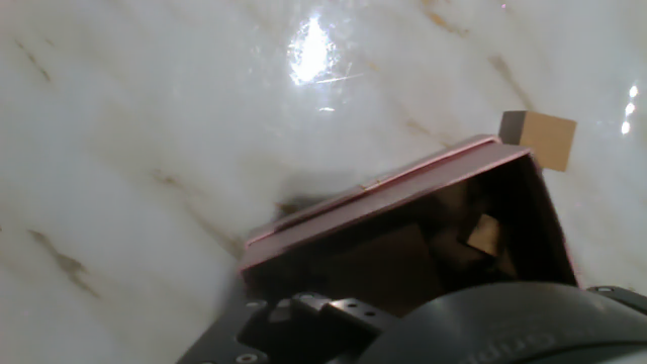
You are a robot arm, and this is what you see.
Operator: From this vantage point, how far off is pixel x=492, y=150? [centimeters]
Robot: about 23.2 cm
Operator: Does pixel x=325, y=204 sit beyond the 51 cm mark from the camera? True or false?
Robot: false
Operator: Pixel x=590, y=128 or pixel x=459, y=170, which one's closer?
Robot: pixel x=459, y=170
